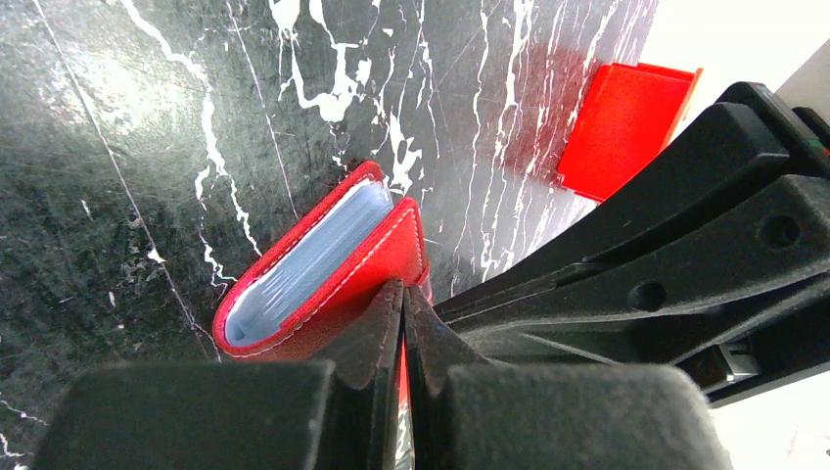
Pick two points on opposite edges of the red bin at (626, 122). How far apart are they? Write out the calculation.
True size ~ 12.5 cm
Edge pixels: (592, 199), (651, 65)
Size in the image = sqrt((651 - 592)**2 + (199 - 65)**2) = 146 px
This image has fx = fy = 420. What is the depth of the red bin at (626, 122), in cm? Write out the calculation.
Distance = focal length * true size / size in the image = 420 * 12.5 / 146 = 36.0 cm
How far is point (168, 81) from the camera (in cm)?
8.5
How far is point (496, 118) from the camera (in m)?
0.231
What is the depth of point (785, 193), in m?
0.095
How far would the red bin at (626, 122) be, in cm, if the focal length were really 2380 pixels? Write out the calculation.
Distance = focal length * true size / size in the image = 2380 * 12.5 / 146 = 203.8 cm
